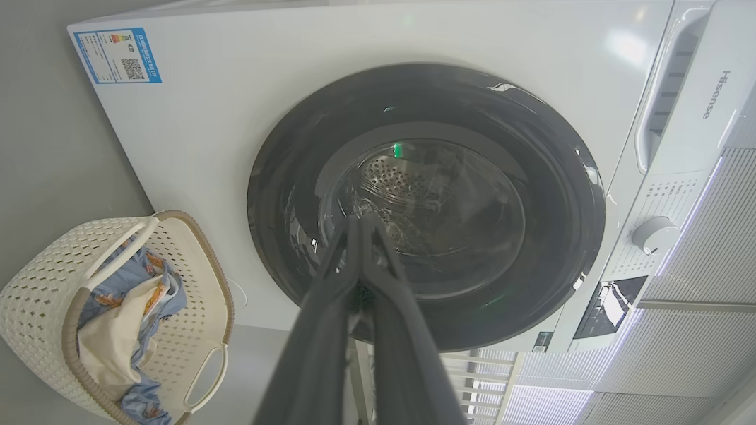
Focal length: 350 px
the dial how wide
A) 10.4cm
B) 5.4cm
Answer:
B
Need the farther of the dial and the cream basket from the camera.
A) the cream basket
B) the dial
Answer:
B
